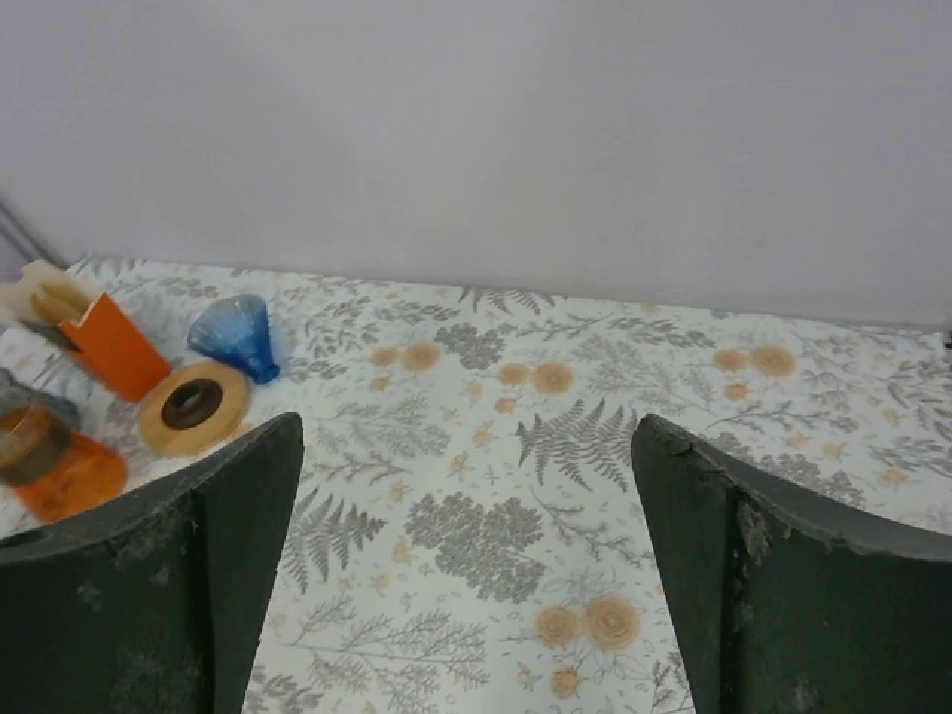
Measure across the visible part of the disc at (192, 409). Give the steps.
Actual span ~ 12.2 cm
Edges: (139, 427), (248, 391)
Apparent span = sqrt((248 - 139)**2 + (427 - 391)**2) = 115 px
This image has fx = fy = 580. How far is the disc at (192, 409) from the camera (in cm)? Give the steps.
Distance from the camera = focal length * actual span / apparent span = 580 * 12.2 / 115 = 61.5 cm
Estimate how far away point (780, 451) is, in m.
0.508
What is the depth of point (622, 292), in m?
0.655
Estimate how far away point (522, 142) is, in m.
0.549
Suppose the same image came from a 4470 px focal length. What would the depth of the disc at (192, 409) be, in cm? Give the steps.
Distance from the camera = focal length * actual span / apparent span = 4470 * 12.2 / 115 = 474.2 cm
